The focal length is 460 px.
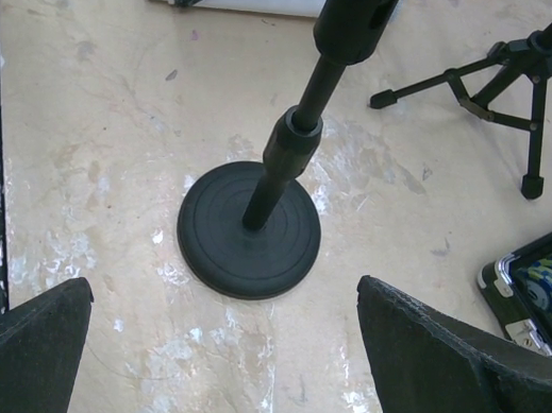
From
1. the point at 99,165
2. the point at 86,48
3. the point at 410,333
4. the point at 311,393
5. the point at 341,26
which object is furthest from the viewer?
the point at 86,48

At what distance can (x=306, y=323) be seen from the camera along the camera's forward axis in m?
0.340

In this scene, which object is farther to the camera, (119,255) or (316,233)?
(316,233)

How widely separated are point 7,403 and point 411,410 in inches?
3.48

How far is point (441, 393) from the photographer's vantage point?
0.093 metres

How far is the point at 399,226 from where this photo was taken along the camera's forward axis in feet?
1.288

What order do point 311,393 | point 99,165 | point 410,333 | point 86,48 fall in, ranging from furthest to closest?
point 86,48, point 99,165, point 311,393, point 410,333

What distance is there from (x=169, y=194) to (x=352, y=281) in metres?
0.157

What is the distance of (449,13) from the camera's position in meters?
0.512

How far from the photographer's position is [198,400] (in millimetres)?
300

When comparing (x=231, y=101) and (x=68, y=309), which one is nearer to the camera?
(x=68, y=309)

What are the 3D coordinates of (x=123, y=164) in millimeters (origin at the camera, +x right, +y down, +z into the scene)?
(-120, -33, 356)

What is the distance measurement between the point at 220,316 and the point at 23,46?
282 mm

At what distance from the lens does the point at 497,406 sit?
0.075 meters

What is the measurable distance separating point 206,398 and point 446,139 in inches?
12.20

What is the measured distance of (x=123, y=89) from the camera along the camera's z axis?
0.383 metres

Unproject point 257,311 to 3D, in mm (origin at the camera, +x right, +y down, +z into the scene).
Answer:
(-14, 77, 335)

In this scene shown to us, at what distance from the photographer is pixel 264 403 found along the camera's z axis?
31.0 centimetres

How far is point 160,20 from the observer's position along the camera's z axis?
1.380 feet

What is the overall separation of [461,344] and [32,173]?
0.332 metres

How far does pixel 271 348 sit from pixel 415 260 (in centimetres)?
14.0

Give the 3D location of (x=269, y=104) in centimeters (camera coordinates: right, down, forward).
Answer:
(-0.7, -8.9, 41.1)

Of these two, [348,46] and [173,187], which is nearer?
[348,46]
